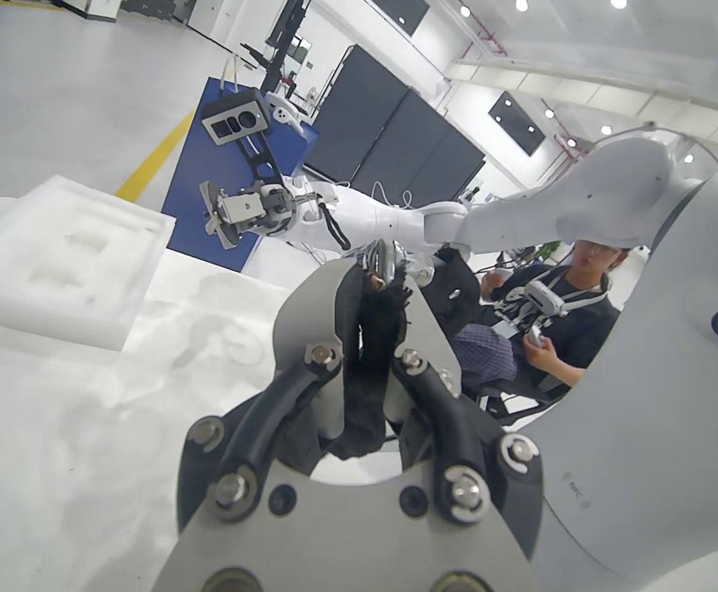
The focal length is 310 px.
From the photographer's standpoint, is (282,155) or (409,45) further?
(409,45)

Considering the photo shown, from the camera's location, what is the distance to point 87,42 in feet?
9.908

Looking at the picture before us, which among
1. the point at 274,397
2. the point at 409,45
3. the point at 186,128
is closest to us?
the point at 274,397

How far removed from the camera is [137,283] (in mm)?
416

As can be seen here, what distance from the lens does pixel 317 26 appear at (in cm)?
551.4

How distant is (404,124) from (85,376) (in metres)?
3.923

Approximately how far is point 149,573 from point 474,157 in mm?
4404

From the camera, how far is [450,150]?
372.8cm

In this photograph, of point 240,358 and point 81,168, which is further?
point 81,168

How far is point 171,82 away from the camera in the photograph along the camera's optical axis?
3.544m

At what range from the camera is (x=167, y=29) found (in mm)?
4966

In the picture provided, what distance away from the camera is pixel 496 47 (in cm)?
618.5

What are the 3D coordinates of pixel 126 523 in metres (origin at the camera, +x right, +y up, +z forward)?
(-0.208, -0.205, 0.255)

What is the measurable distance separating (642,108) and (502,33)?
130.53 inches

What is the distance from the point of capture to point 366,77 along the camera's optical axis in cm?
323.7

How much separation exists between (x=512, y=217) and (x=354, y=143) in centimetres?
354.8

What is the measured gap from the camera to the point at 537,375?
109.8 centimetres

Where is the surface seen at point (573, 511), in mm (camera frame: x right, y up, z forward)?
(240, -241, 333)

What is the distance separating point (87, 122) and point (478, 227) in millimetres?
2812

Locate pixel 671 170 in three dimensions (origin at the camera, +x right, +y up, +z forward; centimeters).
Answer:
(36.0, 14.3, 32.9)

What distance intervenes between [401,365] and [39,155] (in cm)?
234.9

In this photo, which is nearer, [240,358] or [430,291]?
[430,291]

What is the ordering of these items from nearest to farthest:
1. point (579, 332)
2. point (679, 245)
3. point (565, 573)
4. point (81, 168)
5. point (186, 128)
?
point (679, 245)
point (565, 573)
point (579, 332)
point (81, 168)
point (186, 128)
